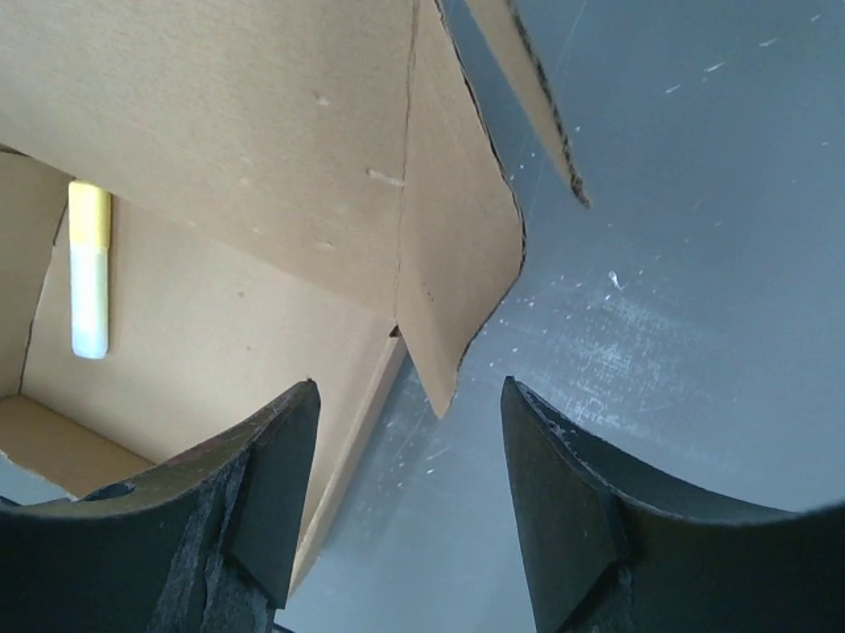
- Is the yellow bar closest to the right or left edge of the photo?
- left
- After giving the photo a quarter turn to the right, is the gripper above or below the yellow bar?
- below
